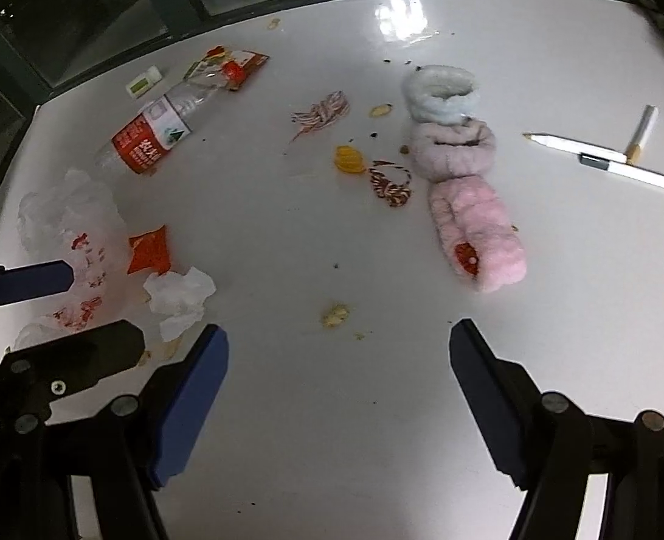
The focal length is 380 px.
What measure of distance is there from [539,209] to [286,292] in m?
0.20

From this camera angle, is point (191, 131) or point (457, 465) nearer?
point (457, 465)

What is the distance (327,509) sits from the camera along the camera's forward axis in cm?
19.8

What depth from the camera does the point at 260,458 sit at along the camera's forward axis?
21.9 cm

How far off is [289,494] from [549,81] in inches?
17.46

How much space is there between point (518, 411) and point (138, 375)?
0.27 m

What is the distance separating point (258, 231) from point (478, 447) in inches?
8.81

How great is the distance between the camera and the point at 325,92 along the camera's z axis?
1.170 ft

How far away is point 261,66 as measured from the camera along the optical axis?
39.9cm

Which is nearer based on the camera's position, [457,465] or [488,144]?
[457,465]

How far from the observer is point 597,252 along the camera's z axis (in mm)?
233

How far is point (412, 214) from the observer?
276 millimetres

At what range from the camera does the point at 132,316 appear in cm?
27.9

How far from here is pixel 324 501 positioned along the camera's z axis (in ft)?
0.66

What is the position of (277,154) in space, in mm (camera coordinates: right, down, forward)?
(-50, -104, 327)

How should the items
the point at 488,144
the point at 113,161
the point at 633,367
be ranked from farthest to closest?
the point at 113,161
the point at 488,144
the point at 633,367

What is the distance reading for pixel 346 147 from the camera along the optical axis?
317mm

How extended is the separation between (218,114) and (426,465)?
0.38 meters

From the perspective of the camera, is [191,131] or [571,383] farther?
[191,131]

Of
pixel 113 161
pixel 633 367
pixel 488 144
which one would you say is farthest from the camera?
pixel 113 161

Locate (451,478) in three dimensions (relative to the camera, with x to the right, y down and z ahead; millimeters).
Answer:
(71, 128, 194)

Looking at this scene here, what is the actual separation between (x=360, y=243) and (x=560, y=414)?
21.5cm

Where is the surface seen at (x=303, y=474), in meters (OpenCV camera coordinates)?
(-0.018, 0.129, 0.210)
